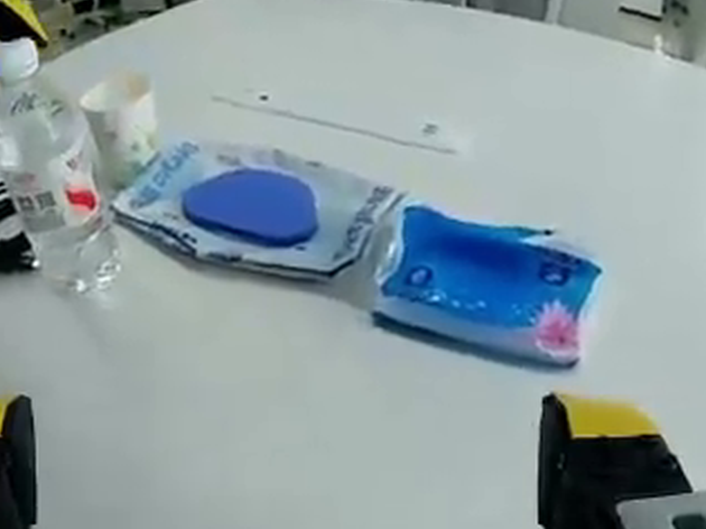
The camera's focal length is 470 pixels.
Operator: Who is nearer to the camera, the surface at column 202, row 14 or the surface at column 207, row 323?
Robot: the surface at column 207, row 323
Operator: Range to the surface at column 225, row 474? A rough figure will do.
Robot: around 233mm
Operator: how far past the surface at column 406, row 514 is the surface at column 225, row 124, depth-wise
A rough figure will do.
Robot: around 271mm
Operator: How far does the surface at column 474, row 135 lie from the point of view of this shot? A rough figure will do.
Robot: around 488mm
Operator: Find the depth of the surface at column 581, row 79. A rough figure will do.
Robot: around 638mm
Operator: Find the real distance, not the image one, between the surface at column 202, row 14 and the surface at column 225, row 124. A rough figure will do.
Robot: around 569mm
